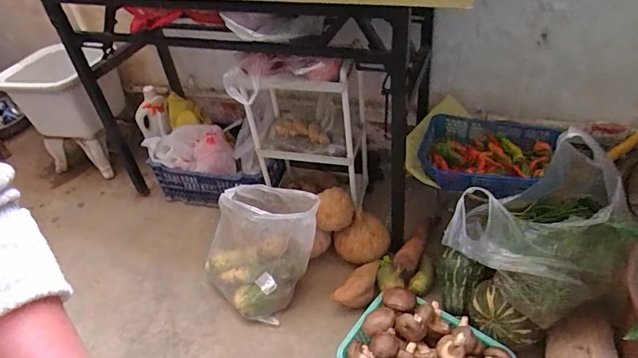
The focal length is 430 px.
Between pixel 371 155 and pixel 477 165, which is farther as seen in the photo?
pixel 371 155

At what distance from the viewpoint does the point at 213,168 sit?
137.0 centimetres

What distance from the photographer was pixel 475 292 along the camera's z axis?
985 mm

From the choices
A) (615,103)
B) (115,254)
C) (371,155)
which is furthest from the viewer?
(371,155)

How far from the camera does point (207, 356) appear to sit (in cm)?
105.5

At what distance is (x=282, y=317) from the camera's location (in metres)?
1.126

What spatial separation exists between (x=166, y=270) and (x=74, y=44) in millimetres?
666

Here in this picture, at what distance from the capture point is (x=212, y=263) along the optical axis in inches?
46.37

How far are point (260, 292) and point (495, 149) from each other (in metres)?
0.671

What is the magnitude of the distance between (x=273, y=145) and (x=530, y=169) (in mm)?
655

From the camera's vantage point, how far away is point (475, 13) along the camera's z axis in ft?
3.542

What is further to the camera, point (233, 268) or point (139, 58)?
point (139, 58)

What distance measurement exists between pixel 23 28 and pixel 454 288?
1.753 m

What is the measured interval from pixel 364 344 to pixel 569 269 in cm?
44.7

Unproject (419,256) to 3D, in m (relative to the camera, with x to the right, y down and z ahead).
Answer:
(0.253, 0.197, 1.094)

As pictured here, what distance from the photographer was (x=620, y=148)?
105.2 cm

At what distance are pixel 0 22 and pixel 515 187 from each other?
1846 millimetres

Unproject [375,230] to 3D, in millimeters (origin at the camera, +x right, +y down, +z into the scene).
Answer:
(156, 142, 1198)

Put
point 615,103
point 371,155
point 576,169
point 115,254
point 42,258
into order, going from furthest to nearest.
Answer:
point 371,155 → point 115,254 → point 615,103 → point 576,169 → point 42,258

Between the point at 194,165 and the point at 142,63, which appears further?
the point at 142,63

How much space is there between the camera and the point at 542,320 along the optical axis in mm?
843

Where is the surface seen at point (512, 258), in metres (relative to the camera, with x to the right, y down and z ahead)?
(0.362, 0.149, 0.812)

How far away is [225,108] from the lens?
1.597 meters
